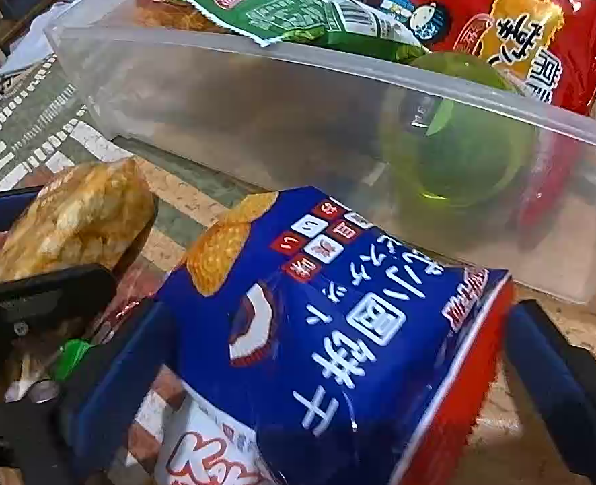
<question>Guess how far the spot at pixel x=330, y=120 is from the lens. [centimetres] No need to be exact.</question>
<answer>Depth: 11 cm.</answer>
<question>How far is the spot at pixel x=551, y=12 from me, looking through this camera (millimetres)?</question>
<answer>Its depth is about 109 mm.</answer>
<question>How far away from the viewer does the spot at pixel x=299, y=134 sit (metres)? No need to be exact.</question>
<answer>Roughly 0.12 m from the viewpoint.</answer>
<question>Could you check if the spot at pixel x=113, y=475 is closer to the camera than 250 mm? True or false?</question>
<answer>True</answer>
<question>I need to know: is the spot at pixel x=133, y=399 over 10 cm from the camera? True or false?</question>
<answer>False</answer>
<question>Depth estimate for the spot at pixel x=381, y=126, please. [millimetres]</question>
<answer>Looks like 99 mm.</answer>
